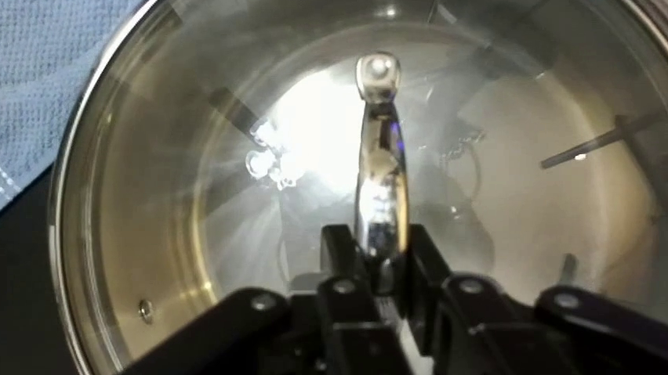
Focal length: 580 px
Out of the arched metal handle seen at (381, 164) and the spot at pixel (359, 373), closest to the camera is the spot at pixel (359, 373).
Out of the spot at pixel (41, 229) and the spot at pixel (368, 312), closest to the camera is the spot at pixel (368, 312).
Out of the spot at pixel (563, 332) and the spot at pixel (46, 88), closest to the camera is the spot at pixel (563, 332).
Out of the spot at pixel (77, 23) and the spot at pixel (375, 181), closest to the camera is the spot at pixel (375, 181).
